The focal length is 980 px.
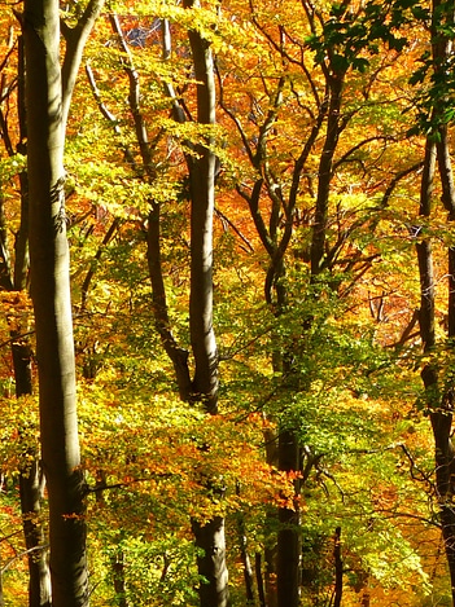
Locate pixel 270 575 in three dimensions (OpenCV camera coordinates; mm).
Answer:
(910, 5835, 20643)

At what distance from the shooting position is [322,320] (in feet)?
44.1

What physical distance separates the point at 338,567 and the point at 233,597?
1.99 metres

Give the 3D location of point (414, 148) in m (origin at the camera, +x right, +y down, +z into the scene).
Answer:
(2.87, -2.38, 15.08)

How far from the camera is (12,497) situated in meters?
21.0

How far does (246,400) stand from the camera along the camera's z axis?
555 inches

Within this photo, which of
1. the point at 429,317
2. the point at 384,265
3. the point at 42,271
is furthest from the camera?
the point at 384,265

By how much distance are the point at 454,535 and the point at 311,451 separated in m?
4.98

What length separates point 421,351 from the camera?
11.7 meters

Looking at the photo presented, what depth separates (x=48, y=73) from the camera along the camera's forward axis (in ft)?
27.5

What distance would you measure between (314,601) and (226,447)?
1021 centimetres

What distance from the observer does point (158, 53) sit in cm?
1572

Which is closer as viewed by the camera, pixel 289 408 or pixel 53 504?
pixel 53 504

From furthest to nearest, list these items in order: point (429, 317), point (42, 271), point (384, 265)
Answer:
point (384, 265) > point (429, 317) > point (42, 271)

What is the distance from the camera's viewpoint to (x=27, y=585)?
19.0 meters

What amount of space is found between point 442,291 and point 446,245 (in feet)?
20.5

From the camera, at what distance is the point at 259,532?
16661 mm

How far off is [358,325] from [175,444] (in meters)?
6.13

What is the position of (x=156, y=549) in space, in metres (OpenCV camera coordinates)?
(-0.86, 2.98, 11.75)

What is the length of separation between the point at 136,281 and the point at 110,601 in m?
7.27

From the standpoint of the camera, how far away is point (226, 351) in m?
14.3

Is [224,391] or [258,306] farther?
[258,306]

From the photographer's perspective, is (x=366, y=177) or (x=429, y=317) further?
(x=366, y=177)
